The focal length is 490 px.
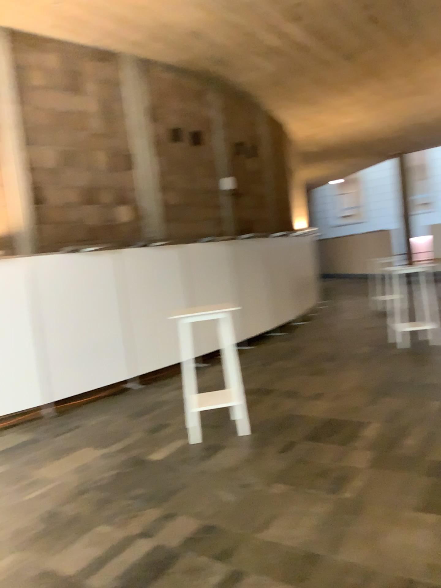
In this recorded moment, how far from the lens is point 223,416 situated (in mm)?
4914

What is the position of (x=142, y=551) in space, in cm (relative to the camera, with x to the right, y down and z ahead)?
(-44, 151, 278)

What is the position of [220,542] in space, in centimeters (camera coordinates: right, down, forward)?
(1, 145, 277)

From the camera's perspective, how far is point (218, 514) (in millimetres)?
3059

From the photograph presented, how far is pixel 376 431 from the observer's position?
4055 mm

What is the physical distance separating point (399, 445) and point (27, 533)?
8.96 feet

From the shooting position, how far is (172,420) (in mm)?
4980

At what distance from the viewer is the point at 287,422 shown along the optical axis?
4480 mm

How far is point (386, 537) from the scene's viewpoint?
2631 mm

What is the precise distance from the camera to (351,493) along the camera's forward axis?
312 centimetres

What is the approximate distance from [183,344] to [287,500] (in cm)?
160

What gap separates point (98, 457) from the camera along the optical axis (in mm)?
4230

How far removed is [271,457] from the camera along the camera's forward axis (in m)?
3.81

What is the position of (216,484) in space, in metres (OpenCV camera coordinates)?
(-0.03, 1.41, 3.46)
